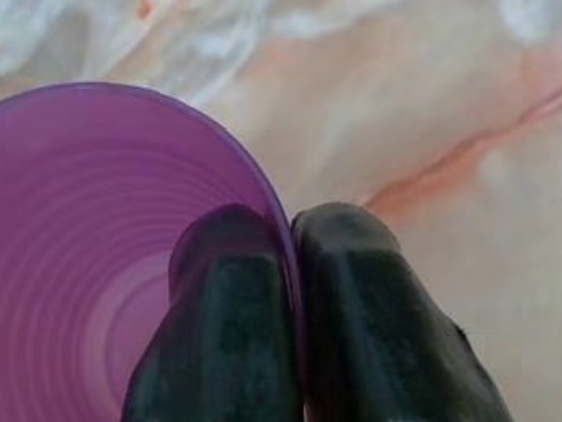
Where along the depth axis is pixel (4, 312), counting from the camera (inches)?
5.1 inches

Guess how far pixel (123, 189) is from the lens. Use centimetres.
13.6 centimetres

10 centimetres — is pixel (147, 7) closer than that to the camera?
no

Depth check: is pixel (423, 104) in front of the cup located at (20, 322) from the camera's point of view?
no

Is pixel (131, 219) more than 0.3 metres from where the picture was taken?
no

